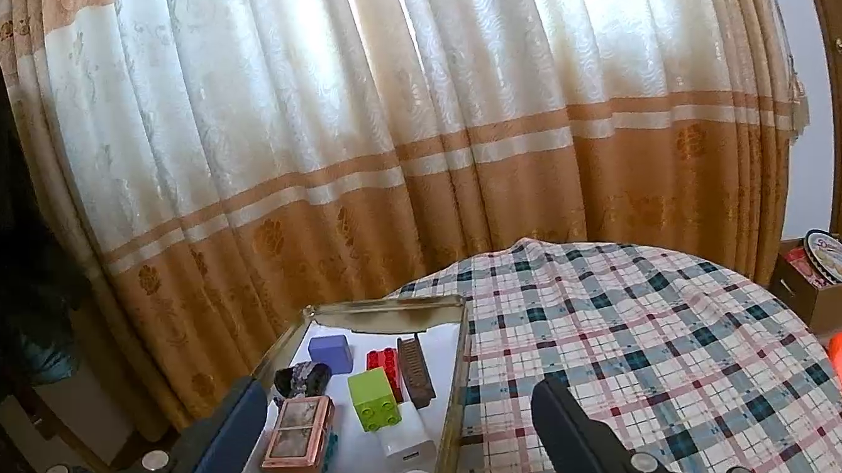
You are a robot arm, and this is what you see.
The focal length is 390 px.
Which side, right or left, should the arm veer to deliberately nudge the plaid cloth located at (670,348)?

right

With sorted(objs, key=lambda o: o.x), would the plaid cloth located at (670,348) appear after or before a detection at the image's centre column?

after

